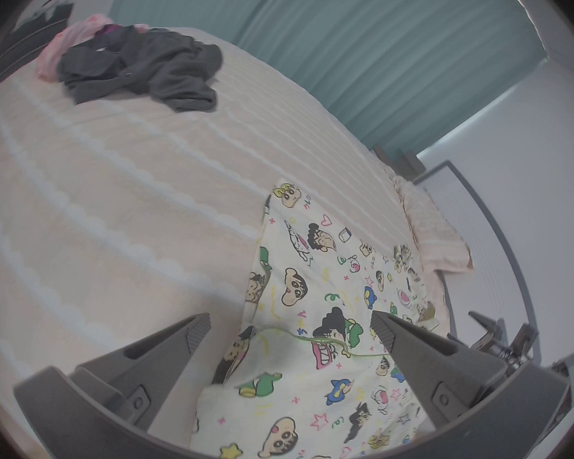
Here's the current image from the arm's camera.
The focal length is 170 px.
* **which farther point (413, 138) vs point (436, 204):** point (413, 138)
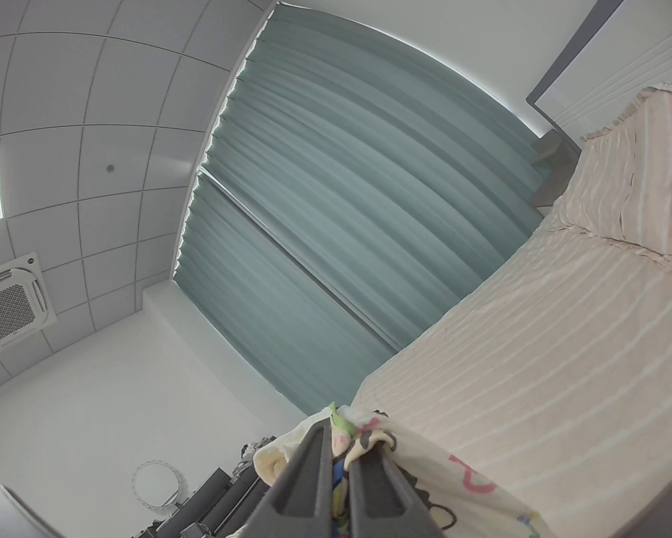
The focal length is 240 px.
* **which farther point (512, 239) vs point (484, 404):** point (512, 239)
